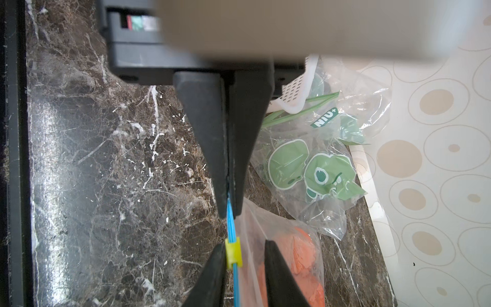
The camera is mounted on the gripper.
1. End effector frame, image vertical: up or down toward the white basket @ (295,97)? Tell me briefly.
Up in the wrist-cam view.
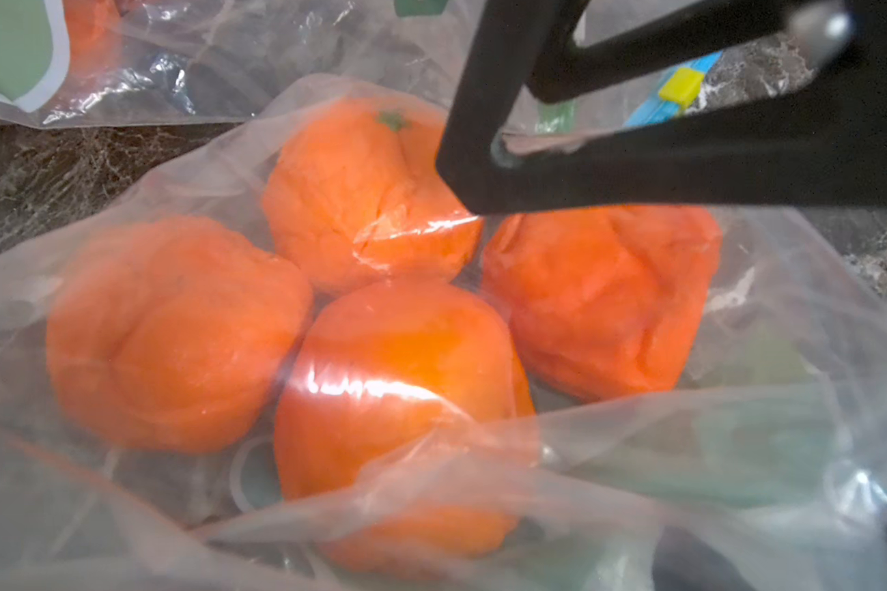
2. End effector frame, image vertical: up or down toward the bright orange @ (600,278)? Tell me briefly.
Up in the wrist-cam view.
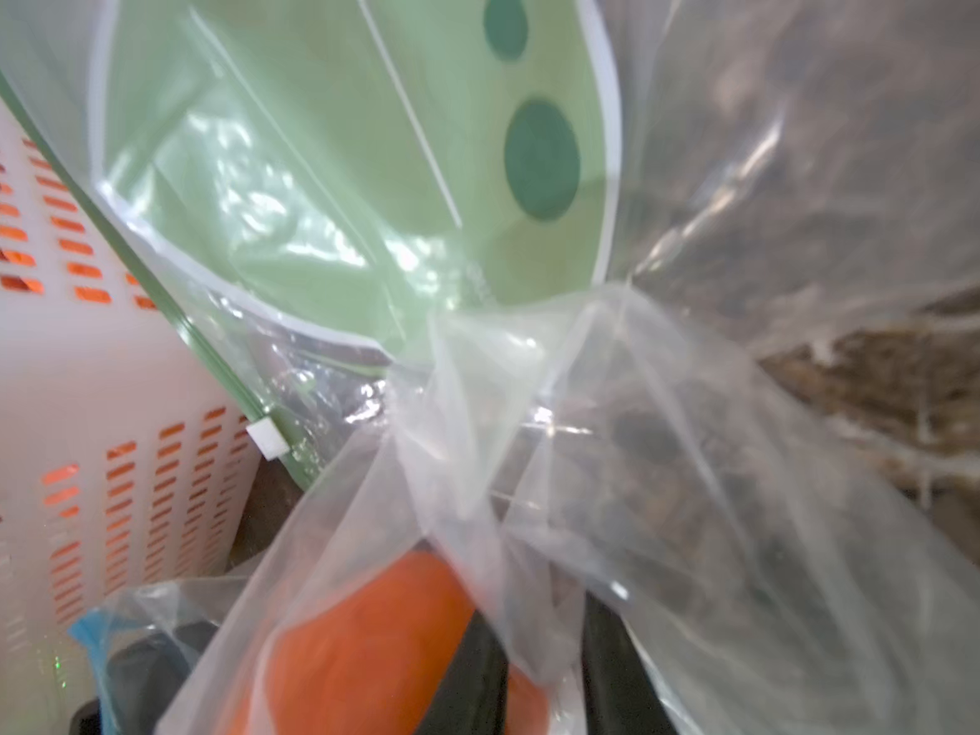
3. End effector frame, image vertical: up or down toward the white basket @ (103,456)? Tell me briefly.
Up in the wrist-cam view.
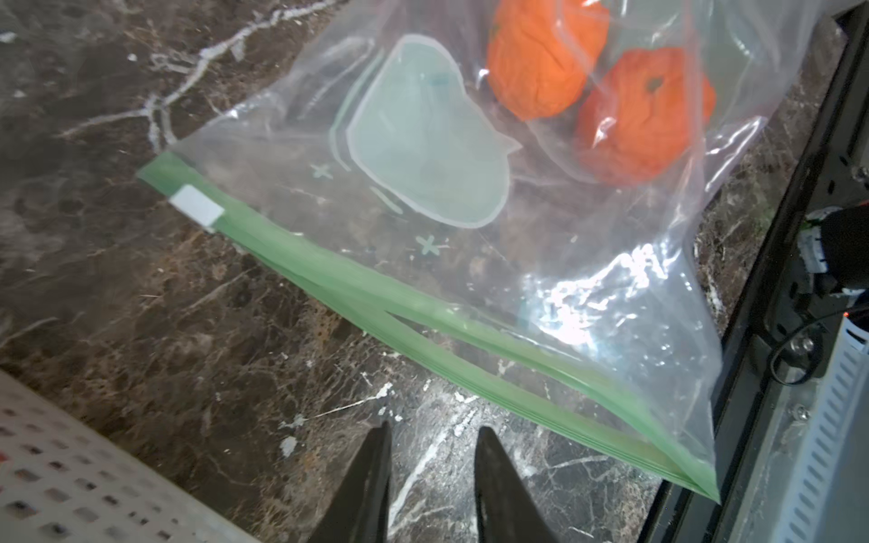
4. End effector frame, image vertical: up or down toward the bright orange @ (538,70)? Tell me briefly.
Up in the wrist-cam view.
